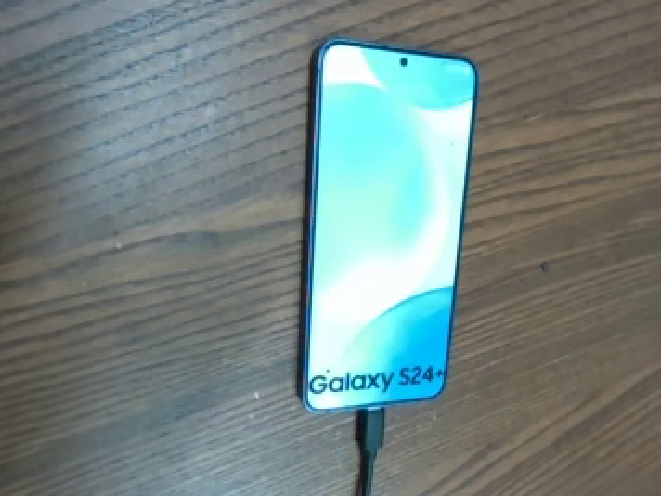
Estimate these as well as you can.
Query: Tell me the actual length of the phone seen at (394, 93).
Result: Physically, the phone seen at (394, 93) is about 15.6 centimeters in length.
